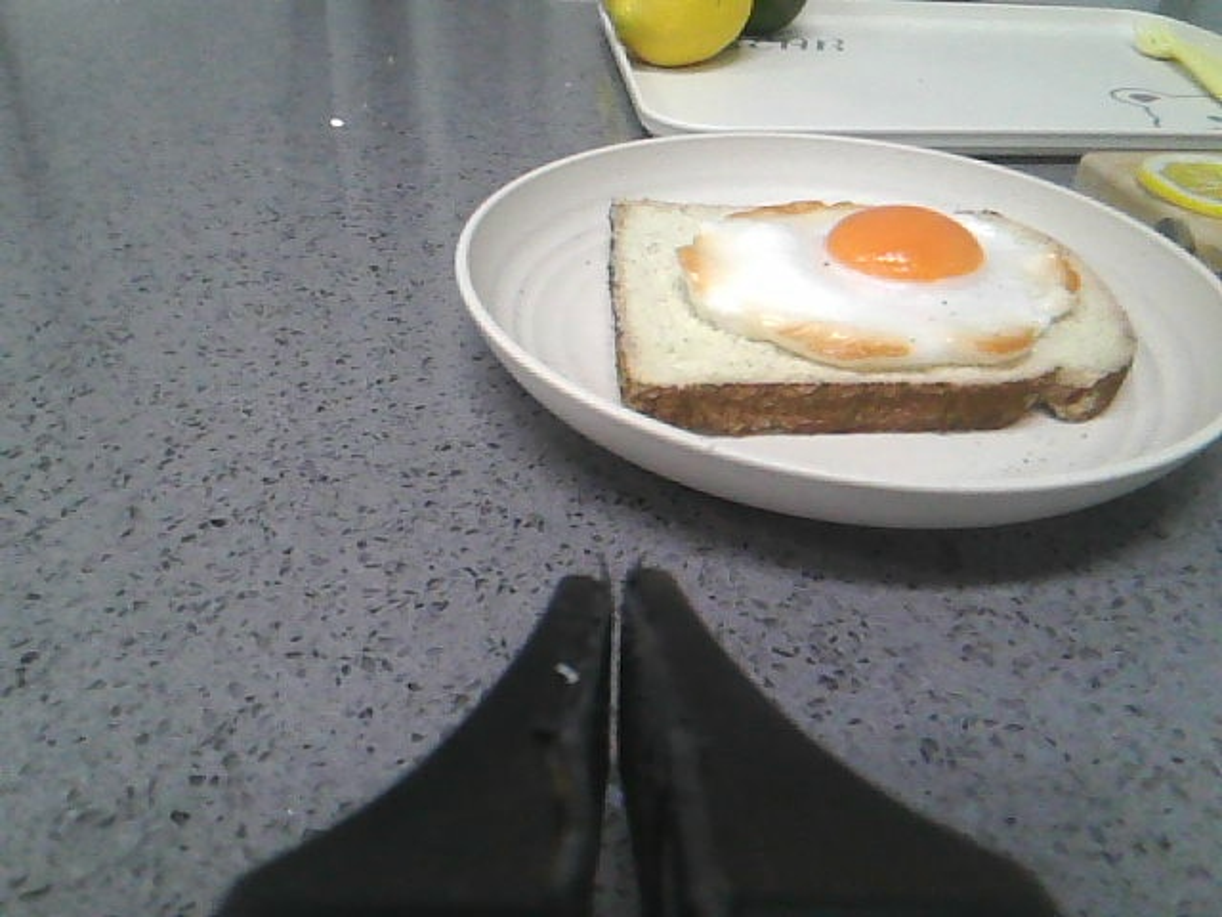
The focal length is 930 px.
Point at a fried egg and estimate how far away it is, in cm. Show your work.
Location: (898, 285)
Opposite edges: (685, 283), (1075, 291)
Size in the image = √((1075 - 685)² + (291 - 283)²) = 390 px
Real size ≈ 10.4 cm
Distance = focal length · real size / size in the image = 930 · 10.4 / 390 = 24.8 cm
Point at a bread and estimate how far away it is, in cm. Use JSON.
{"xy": [697, 377], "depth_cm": 21.9}
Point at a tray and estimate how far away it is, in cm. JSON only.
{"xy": [965, 77], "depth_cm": 50.8}
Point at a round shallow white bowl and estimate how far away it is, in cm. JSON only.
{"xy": [531, 247], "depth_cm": 28.5}
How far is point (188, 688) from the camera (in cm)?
16.2
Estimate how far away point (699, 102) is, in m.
0.452
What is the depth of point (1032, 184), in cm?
30.4
